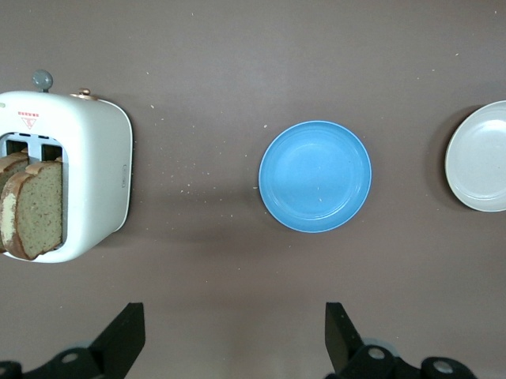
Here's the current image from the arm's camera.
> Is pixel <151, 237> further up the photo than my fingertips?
Yes.
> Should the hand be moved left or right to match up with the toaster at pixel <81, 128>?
Left.
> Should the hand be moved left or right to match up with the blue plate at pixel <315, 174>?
Right.
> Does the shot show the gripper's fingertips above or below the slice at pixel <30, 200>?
Below.
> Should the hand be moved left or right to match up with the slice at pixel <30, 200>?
Left.
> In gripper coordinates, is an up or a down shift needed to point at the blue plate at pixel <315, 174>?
Up.
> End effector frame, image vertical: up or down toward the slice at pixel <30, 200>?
Up.
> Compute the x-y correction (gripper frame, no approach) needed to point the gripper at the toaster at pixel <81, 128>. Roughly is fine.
Left by 21 centimeters and up by 12 centimeters.
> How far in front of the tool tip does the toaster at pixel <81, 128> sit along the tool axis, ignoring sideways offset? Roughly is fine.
23 centimeters.
